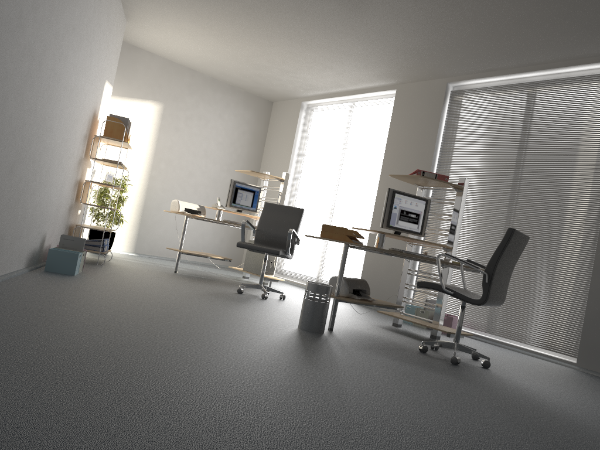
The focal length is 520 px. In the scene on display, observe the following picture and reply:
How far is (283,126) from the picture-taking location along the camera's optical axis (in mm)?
8786

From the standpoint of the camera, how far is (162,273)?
19.6 feet

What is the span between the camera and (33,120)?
12.0ft

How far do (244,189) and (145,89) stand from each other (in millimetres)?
2246

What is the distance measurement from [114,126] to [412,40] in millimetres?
3396

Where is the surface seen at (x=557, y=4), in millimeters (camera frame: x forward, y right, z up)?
(4300, 2131, 1821)

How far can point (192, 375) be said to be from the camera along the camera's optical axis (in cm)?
226

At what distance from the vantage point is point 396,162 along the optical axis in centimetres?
678

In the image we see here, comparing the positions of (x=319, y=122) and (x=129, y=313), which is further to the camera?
(x=319, y=122)

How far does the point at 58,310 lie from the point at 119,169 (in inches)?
191

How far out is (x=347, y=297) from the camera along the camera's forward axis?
435 centimetres

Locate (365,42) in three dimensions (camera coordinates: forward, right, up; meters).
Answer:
(5.81, 0.74, 2.04)

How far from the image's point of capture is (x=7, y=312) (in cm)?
274

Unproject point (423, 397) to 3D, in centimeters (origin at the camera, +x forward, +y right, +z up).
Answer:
(265, 63, -88)

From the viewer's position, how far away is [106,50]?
573 centimetres

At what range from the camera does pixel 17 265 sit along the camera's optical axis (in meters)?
3.98

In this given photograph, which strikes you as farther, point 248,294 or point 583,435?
point 248,294

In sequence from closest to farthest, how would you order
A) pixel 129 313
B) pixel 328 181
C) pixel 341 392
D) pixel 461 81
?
pixel 341 392 → pixel 129 313 → pixel 461 81 → pixel 328 181

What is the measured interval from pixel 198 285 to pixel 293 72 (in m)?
3.46

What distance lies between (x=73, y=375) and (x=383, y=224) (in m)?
3.32

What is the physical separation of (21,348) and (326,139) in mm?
6503

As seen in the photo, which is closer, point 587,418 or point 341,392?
point 341,392

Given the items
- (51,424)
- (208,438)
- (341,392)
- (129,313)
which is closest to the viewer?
(51,424)
